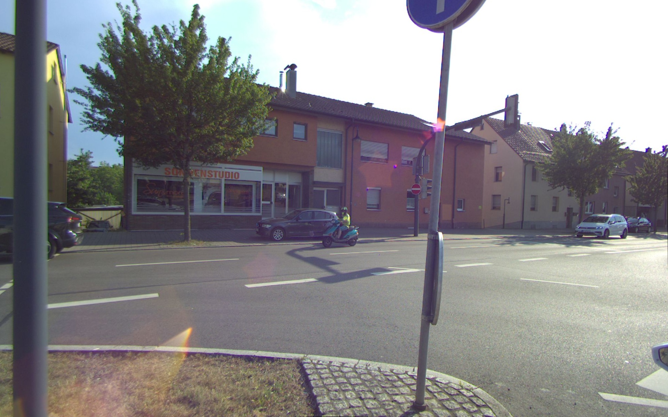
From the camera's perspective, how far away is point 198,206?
18.1m

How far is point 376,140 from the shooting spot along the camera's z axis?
23596mm

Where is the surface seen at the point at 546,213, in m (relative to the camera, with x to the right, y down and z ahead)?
(20.14, 0.27, 32.95)

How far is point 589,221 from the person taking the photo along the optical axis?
24.2 meters

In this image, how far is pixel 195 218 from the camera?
705 inches

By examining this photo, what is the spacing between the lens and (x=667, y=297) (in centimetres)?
620

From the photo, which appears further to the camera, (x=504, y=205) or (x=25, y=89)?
(x=504, y=205)

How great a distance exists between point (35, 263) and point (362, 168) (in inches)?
699

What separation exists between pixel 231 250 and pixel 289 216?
14.7 feet

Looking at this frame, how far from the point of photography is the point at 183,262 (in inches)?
347

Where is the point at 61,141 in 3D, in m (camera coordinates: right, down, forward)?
(-15.71, -3.82, 19.55)

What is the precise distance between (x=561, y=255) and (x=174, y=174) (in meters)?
17.5

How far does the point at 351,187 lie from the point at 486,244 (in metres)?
9.88

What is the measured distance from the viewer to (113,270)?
7428mm

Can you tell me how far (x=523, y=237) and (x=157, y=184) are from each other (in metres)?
20.1

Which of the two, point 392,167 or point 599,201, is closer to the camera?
point 392,167

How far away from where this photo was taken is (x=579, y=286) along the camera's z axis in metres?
7.04

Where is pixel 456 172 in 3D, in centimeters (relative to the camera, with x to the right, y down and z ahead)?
(962, -301, 2756)

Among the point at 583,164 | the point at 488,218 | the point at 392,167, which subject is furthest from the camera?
the point at 488,218

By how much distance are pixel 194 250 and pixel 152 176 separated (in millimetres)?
8247

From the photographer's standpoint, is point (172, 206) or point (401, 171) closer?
point (172, 206)

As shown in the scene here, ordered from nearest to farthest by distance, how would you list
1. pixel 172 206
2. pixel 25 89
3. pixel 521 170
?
1. pixel 25 89
2. pixel 172 206
3. pixel 521 170

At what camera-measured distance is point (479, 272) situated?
8.36 metres
